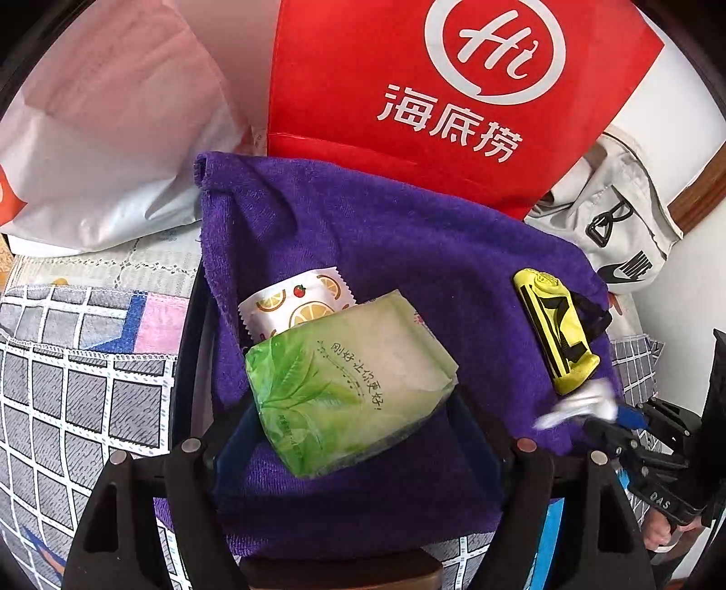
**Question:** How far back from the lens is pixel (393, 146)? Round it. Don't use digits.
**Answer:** Sixteen centimetres.

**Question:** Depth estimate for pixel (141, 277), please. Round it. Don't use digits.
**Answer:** Fourteen centimetres.

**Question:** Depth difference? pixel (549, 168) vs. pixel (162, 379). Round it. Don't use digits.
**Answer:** Three centimetres.

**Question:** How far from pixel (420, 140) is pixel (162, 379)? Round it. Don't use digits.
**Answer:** Twenty-one centimetres.

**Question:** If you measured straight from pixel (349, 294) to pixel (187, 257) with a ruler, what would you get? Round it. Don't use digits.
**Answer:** Eleven centimetres.

